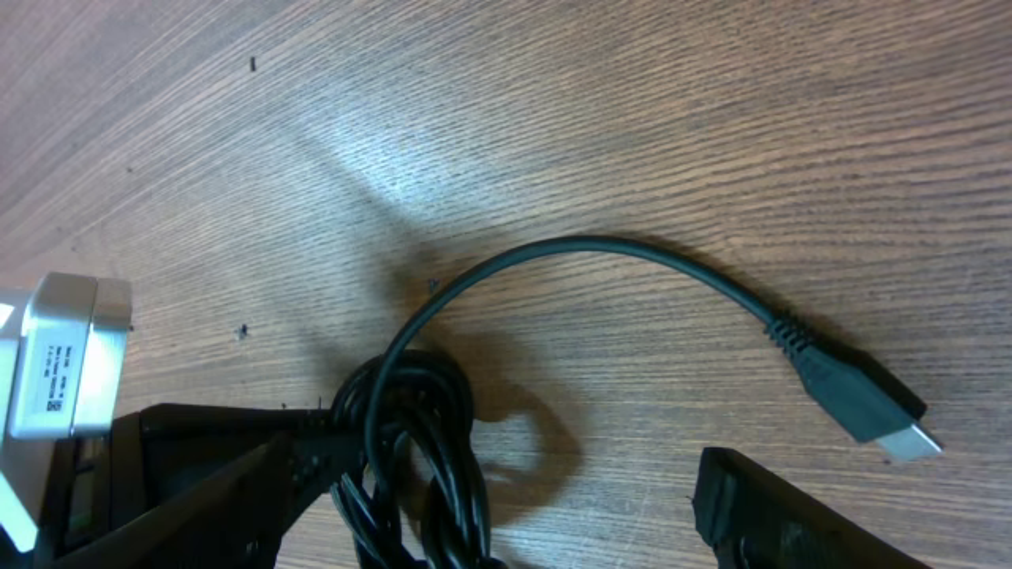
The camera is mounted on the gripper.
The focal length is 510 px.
(1) What's the overall length of the plug, in cm?
Solution: about 5.6 centimetres
(2) What does the plug measure across, in cm?
Solution: about 2.0 centimetres
